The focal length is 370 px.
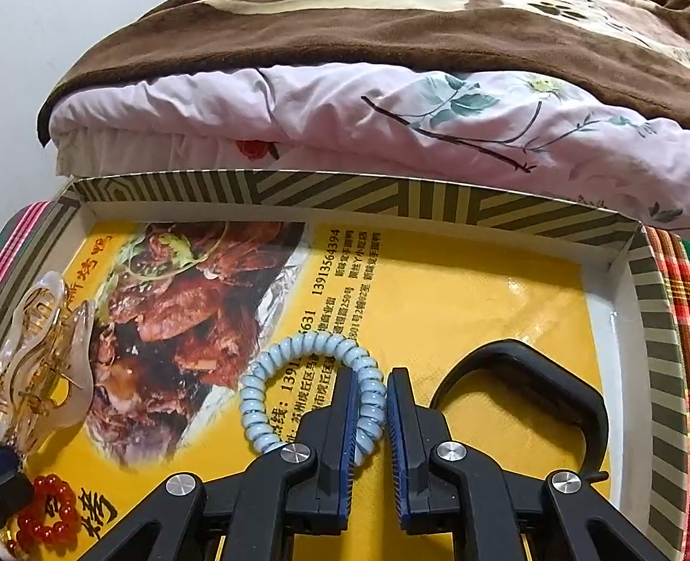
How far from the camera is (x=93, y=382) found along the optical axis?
0.146 meters

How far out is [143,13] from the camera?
1140 mm

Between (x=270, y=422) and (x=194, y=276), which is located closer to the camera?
(x=270, y=422)

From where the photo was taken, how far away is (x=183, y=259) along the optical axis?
0.596 feet

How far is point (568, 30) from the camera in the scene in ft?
1.533

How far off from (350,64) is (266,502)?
45.2 cm

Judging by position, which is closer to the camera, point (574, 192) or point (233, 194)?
point (233, 194)

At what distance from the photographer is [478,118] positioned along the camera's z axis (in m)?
0.333

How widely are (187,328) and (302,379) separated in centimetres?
6.1

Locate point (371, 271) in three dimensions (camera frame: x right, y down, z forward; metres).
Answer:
(0.011, -0.004, 0.161)

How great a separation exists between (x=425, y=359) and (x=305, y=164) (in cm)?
35.8

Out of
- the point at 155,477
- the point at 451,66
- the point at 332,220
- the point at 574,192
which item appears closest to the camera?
the point at 155,477

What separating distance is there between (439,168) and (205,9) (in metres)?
0.588

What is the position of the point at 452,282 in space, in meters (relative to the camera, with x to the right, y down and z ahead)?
(0.045, 0.001, 0.152)

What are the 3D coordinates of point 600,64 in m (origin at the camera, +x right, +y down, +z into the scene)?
(0.388, -0.340, 0.402)

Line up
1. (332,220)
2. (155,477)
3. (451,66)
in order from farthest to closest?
(451,66), (332,220), (155,477)

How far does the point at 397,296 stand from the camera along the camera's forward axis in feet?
0.497

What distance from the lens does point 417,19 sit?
46.9 centimetres

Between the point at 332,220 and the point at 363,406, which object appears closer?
the point at 363,406

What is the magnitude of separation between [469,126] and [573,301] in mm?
259

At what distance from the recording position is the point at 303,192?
0.165 metres

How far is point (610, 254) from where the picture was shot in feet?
0.439

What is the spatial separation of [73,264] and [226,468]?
0.179 m
